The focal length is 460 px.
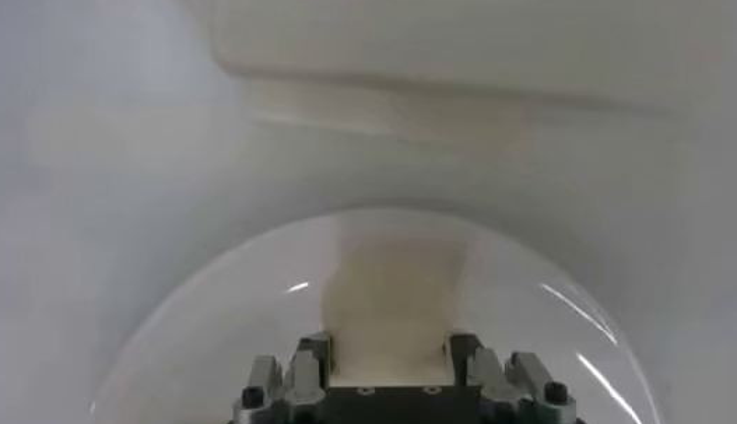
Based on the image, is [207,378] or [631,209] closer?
[207,378]

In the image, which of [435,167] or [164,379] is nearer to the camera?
[164,379]

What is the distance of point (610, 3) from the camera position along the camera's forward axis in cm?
27.8

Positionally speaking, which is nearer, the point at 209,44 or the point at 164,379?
the point at 164,379

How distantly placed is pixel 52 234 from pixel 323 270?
0.496 ft

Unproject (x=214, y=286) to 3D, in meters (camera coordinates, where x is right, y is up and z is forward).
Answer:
(-0.079, -0.038, 0.234)

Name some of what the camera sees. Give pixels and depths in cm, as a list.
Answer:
- plate (182, 351): 23.3 cm

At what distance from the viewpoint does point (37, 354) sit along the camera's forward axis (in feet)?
0.80

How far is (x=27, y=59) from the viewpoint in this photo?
25.7 cm

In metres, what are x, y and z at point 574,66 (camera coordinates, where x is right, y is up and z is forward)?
(0.121, 0.085, 0.275)

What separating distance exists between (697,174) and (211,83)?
289 mm

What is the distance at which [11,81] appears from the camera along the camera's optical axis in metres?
0.26

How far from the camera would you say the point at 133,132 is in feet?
0.84

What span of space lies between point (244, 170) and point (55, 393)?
0.16 m

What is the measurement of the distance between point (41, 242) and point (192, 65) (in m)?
0.13

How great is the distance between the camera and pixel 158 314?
23.0cm

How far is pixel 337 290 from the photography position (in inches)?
9.53

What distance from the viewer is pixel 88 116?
256 millimetres
